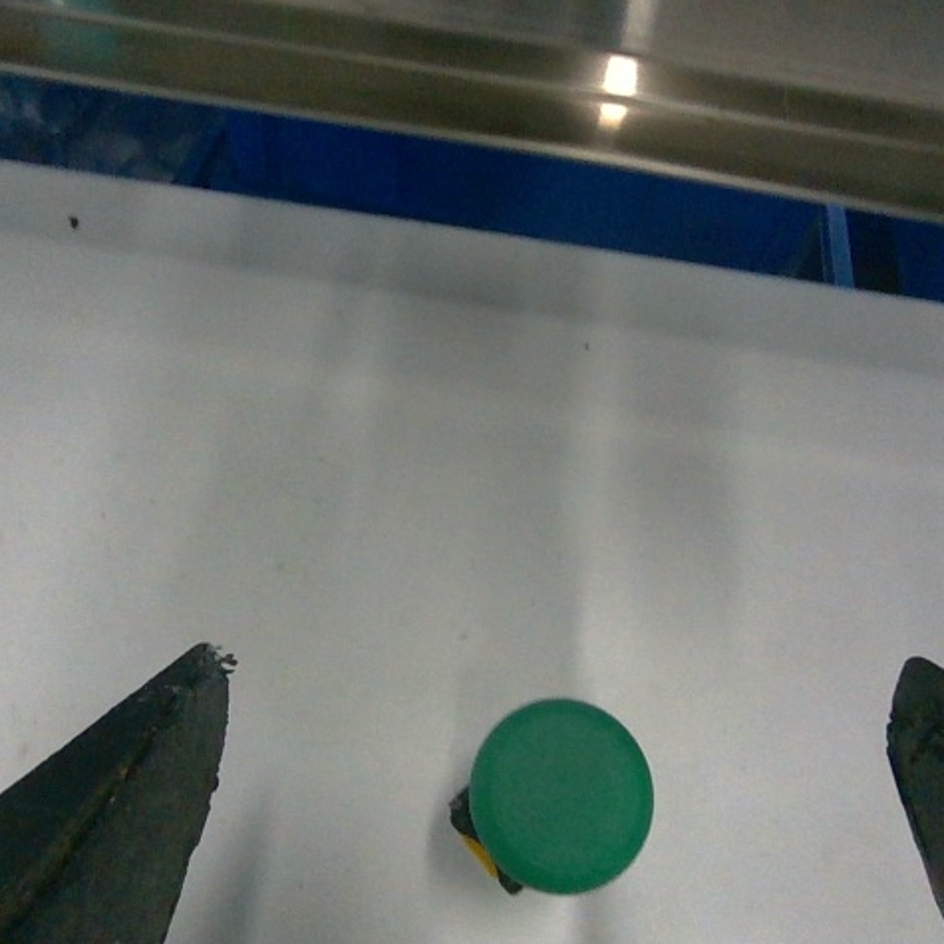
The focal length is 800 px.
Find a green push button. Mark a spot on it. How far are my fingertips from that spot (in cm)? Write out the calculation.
Where the fingertips would meet: at (551, 670), depth ≈ 10.1 cm
Green push button: at (561, 793), depth ≈ 15.9 cm
Forward = object depth − fingertip depth = 15.9 − 10.1 = 5.8 cm
Right of the fingertips ≈ 0.7 cm
Down from the fingertips ≈ 3.8 cm
Distance = √(forward² + right² + down²) = √(5.8² + 0.7² + 3.8²) = 7.0 cm
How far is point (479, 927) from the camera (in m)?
0.21
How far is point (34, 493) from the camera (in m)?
0.26
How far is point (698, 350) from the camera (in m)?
0.30
